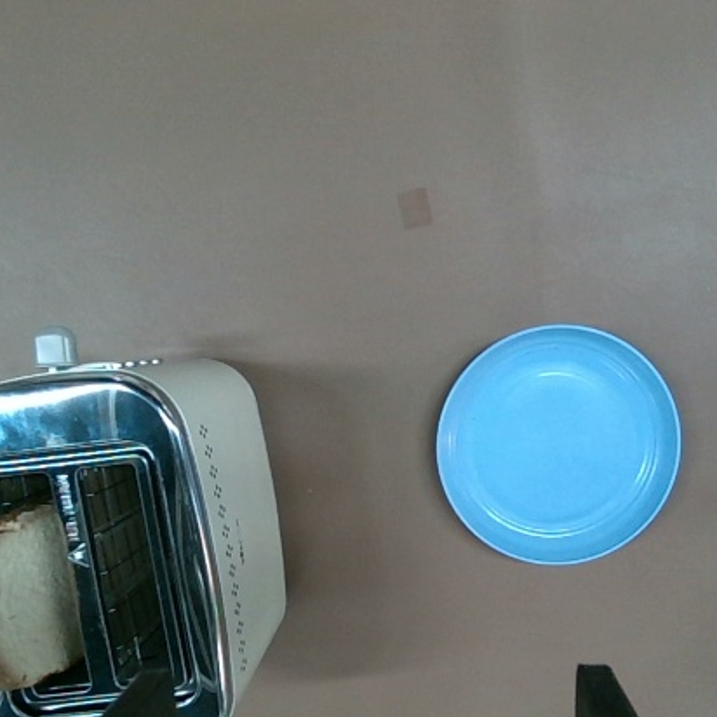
**To approach the toaster seen at (x=145, y=451) from the side facing the toast slice seen at (x=9, y=578), do I come in from the right or left, in the camera view?**
left

**Would the toaster seen at (x=145, y=451) be on the right or left hand side of a person facing the camera head-on?**
right

**Suppose the image is cut down the middle and the two halves trade places. Would the toast slice seen at (x=9, y=578) then sit in the left-hand half?**
no

